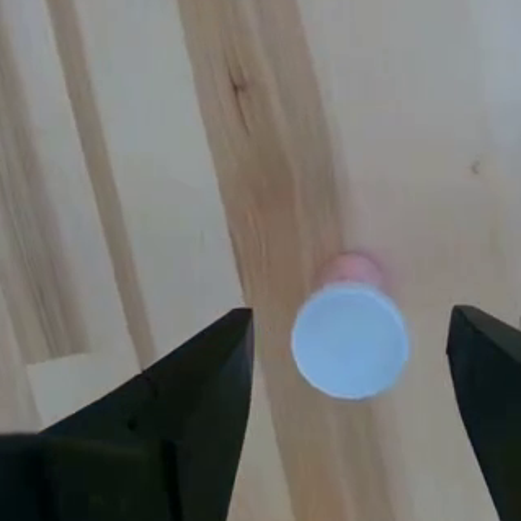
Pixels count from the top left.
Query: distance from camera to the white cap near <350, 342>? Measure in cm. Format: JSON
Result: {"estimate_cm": 11.7}
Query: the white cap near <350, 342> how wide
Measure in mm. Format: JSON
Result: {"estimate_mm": 26}
